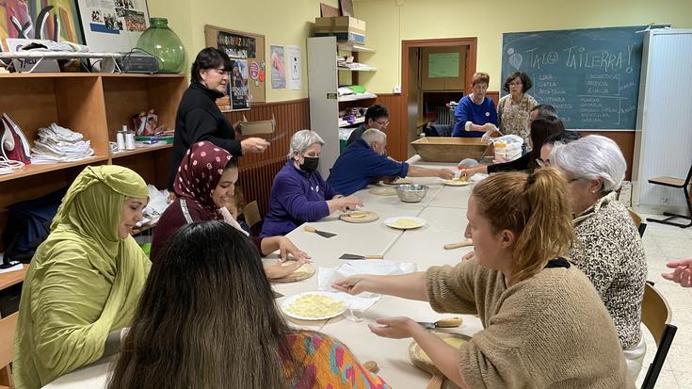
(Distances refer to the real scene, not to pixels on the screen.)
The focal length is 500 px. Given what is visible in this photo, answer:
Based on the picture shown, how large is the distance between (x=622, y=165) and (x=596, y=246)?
308 mm

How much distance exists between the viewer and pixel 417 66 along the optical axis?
312 inches

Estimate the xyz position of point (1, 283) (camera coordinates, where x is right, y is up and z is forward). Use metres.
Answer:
(-1.53, -0.40, 2.21)

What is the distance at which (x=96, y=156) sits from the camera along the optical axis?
2.75 metres

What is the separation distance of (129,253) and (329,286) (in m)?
0.70

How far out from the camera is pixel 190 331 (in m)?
0.81

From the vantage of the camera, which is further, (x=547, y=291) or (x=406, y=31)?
(x=406, y=31)

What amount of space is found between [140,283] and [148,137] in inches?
71.7

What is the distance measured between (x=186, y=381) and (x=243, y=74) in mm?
3714

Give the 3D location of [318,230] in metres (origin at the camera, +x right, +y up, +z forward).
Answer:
(-0.15, -0.19, 2.65)

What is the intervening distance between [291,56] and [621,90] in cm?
390

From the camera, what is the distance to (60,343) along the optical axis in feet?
4.24

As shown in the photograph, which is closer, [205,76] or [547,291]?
[547,291]

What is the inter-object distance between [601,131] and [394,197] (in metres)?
3.89

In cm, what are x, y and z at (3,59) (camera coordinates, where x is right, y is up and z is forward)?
(-159, 62, 231)

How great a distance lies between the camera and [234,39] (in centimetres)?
411

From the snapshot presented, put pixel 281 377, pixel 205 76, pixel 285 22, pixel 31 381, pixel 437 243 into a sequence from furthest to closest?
pixel 285 22
pixel 205 76
pixel 437 243
pixel 31 381
pixel 281 377

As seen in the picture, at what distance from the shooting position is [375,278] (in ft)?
5.47

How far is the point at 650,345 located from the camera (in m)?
2.90

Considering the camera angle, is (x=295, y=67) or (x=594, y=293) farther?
(x=295, y=67)

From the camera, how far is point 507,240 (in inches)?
44.7

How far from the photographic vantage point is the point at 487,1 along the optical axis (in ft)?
20.6

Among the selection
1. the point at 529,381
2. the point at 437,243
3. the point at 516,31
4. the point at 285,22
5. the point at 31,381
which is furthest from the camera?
the point at 516,31
